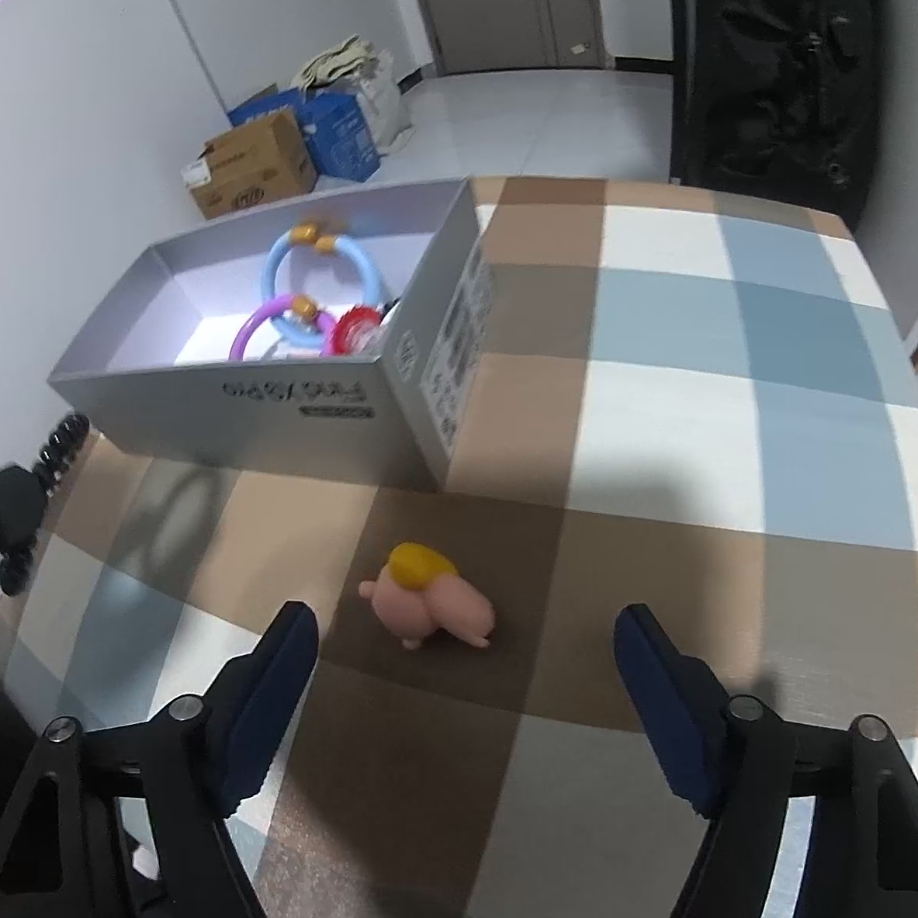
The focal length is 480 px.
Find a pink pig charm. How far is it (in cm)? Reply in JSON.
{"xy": [418, 595], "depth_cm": 11.8}
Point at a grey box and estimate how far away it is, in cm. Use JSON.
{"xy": [212, 273], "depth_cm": 20.6}
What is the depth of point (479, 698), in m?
0.120
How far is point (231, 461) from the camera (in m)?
0.172
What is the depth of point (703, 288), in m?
0.179
